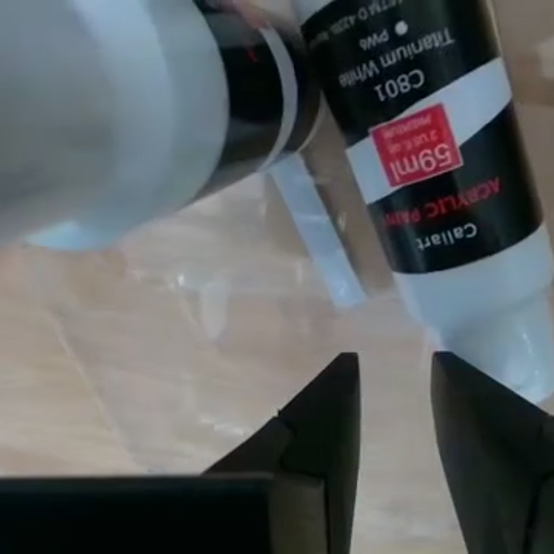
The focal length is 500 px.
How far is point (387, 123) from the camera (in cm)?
8.6
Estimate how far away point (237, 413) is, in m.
0.157
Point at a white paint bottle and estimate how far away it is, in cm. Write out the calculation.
Position in the image: (442, 170)
Opposite edges: (372, 216), (526, 167)
Span in pixels = √((526 − 372)² + (216 − 167)²) = 162 px
Real span ≈ 3.0 cm
Distance = focal length × real span ÷ span in pixels = 500 × 3.0 ÷ 162 = 9.3 cm
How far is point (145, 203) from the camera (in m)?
0.068
